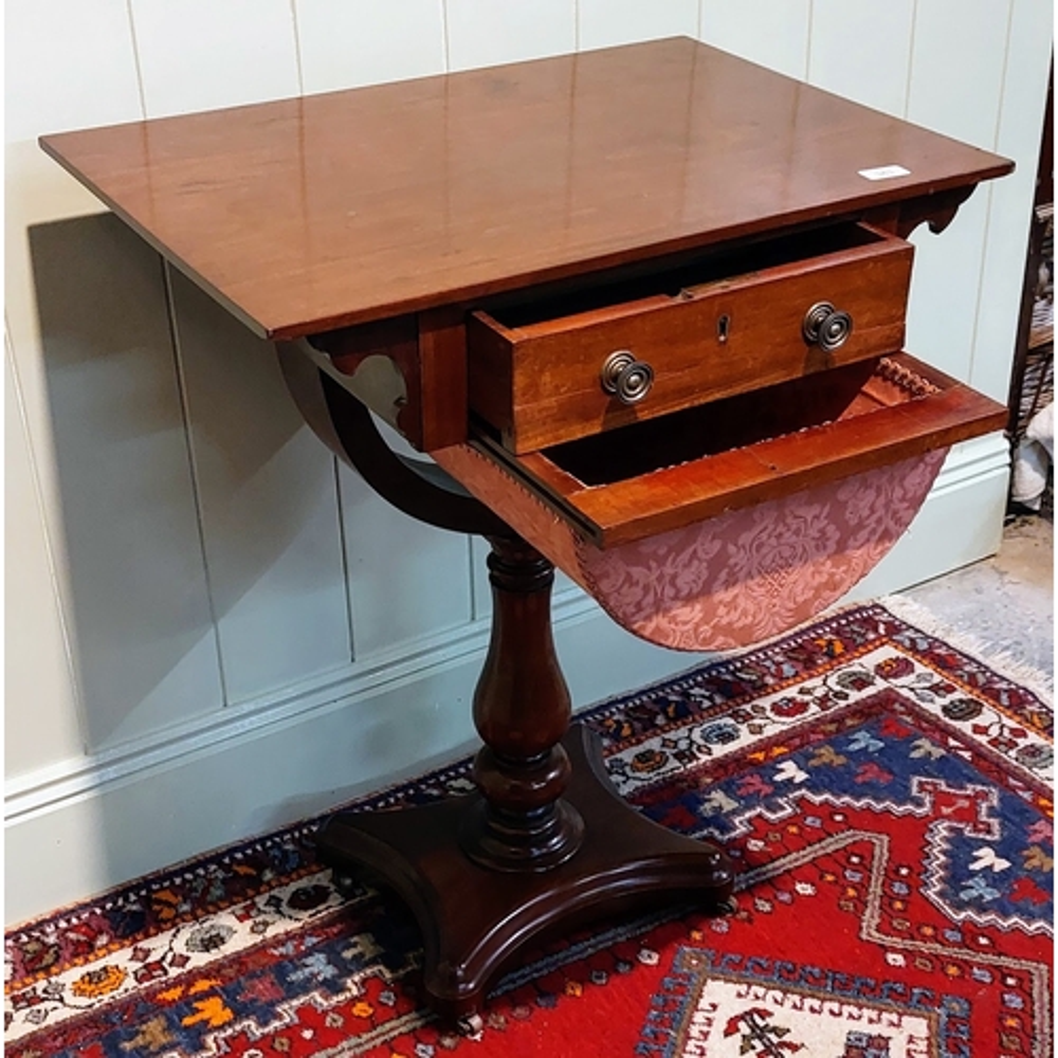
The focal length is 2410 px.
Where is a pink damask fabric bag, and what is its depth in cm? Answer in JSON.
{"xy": [722, 551], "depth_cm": 196.0}
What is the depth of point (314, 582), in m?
2.504
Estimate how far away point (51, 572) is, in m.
2.336
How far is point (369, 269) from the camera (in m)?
1.870
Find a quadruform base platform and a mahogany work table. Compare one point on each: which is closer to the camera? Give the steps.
Quadruform base platform: at (521, 898), depth ≈ 234.8 cm
Mahogany work table: at (568, 386), depth ≈ 189.1 cm
Comparison: 189.1 < 234.8
Answer: mahogany work table
